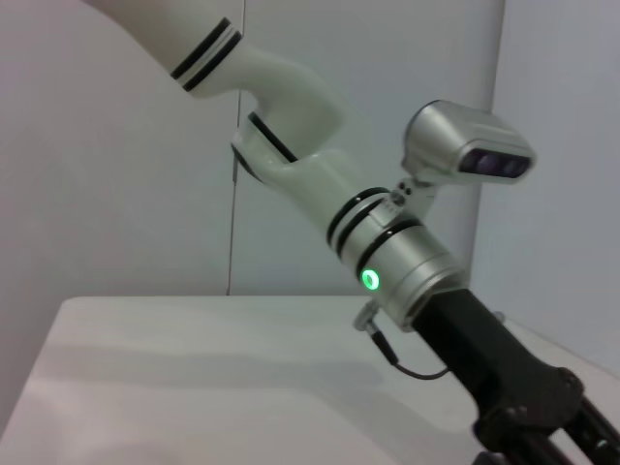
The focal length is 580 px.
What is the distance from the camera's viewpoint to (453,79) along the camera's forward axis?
2.644 feet

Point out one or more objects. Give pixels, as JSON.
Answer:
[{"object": "green light", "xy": [370, 281]}]

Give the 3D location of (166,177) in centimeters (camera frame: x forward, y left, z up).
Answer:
(74.3, 19.0, 7.1)

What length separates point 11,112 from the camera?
696mm

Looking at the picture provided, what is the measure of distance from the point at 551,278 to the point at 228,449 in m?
0.457

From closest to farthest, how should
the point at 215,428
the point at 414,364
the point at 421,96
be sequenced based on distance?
the point at 215,428 < the point at 414,364 < the point at 421,96

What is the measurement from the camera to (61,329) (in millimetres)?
621

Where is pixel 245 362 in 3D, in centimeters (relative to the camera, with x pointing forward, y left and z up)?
(58.2, 7.0, -12.8)

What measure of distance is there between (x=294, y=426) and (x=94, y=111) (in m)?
0.458

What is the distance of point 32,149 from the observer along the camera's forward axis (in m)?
0.706

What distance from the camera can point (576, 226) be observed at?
2.233 feet

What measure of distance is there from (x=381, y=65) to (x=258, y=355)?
417mm

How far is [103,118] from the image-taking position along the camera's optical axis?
0.716 meters

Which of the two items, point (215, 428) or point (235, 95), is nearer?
point (215, 428)

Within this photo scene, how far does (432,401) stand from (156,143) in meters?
0.449

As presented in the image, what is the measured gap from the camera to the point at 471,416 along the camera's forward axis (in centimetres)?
52.5

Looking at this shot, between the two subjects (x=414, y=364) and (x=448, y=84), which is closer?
(x=414, y=364)

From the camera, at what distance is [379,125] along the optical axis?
0.794 meters
